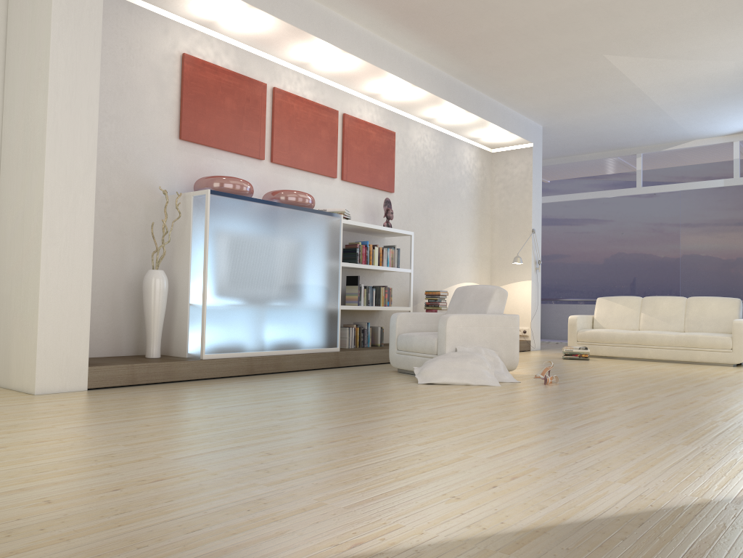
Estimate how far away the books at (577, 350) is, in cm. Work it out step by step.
Opposite edges: (562, 349), (589, 349)
Real span ≈ 34.9 cm
Span in the image = 589 - 562 = 27 px
Focal length ≈ 640 px
Depth = focal length · real span / span in the image = 640 · 34.9 / 27 = 827.3 cm
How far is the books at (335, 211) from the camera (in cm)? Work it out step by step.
Opposite edges: (317, 210), (348, 210)
Real span ≈ 34.3 cm
Span in the image = 348 - 317 = 31 px
Depth = focal length · real span / span in the image = 640 · 34.3 / 31 = 708.1 cm
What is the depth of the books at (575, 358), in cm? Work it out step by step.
Opposite edges: (562, 357), (589, 358)
Real span ≈ 35.3 cm
Span in the image = √((589 - 562)² + (358 - 357)²) = 27 px
Depth = focal length · real span / span in the image = 640 · 35.3 / 27 = 836.7 cm
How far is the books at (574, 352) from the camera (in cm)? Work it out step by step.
Opposite edges: (562, 351), (589, 352)
Real span ≈ 35.2 cm
Span in the image = √((589 - 562)² + (352 - 351)²) = 27 px
Depth = focal length · real span / span in the image = 640 · 35.2 / 27 = 834.4 cm
